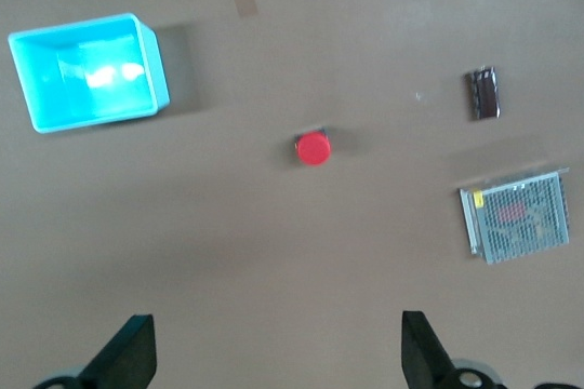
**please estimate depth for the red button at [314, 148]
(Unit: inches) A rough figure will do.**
19 inches

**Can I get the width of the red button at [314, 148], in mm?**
41 millimeters

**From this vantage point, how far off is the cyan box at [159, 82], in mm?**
504 millimeters

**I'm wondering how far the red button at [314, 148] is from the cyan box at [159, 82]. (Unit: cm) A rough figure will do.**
20 centimeters

